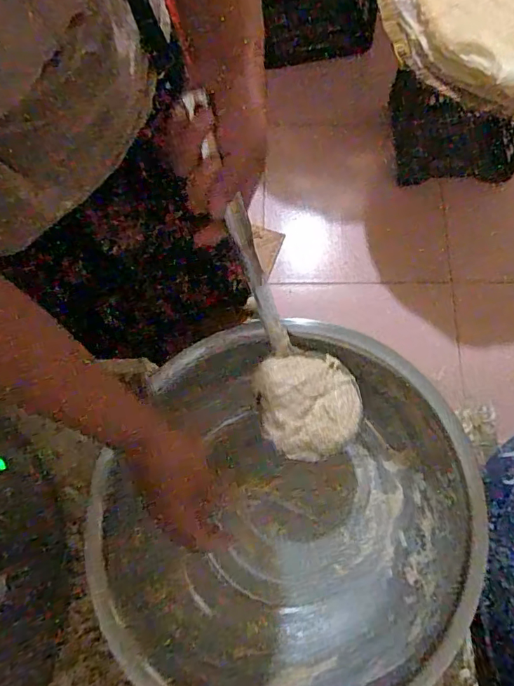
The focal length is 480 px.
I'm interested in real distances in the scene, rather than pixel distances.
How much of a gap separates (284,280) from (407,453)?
77.7 cm

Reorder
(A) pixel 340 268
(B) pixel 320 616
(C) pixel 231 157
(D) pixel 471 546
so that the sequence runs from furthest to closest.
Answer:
(A) pixel 340 268 > (B) pixel 320 616 > (D) pixel 471 546 > (C) pixel 231 157

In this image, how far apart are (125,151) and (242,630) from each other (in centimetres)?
54.9

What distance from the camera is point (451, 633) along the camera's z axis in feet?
1.38

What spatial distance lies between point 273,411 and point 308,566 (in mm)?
205

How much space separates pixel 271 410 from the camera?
478 millimetres

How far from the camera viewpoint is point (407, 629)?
1.529 feet

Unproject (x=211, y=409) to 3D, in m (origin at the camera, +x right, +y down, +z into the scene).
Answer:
(-0.052, 0.080, 0.590)

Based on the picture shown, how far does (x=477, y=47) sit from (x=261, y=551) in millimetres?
842

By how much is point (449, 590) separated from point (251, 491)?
238mm

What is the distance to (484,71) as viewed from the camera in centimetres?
73.9

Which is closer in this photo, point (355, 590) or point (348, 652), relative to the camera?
point (348, 652)

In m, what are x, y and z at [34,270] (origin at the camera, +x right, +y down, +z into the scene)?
(-0.228, -0.077, 0.521)

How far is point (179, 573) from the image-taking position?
21.33 inches

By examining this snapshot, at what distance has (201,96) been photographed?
1.210 ft

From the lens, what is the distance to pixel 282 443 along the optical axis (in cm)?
47.4

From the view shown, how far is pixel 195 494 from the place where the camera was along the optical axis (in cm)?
57.1

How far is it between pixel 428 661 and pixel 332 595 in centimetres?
13.4

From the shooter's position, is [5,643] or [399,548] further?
[399,548]

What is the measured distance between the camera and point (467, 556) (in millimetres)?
443

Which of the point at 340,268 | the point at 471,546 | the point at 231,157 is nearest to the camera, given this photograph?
the point at 231,157

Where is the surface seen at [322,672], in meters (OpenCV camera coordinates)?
(0.068, 0.323, 0.477)
